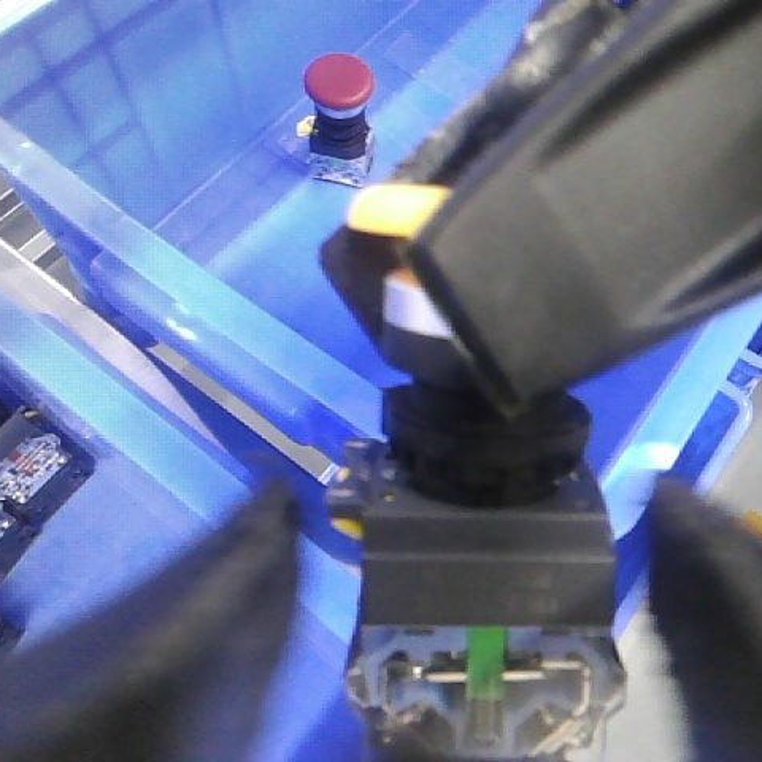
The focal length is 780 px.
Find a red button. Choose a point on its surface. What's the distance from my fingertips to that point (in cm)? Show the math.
Where the fingertips would meet: at (459, 570), depth ~ 11.6 cm
Red button: at (338, 78), depth ~ 42.5 cm
Ahead = object depth - fingertip depth = 42.5 - 11.6 = 30.9 cm
Right of the fingertips ~ -6.6 cm
Down from the fingertips ~ -17.9 cm
Distance = sqrt(ahead**2 + right**2 + down**2) = sqrt(30.9**2 + (-6.6)**2 + (-17.9)**2) = 36.3 cm
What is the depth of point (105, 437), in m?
0.255
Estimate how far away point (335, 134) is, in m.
0.448
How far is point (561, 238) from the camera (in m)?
0.100
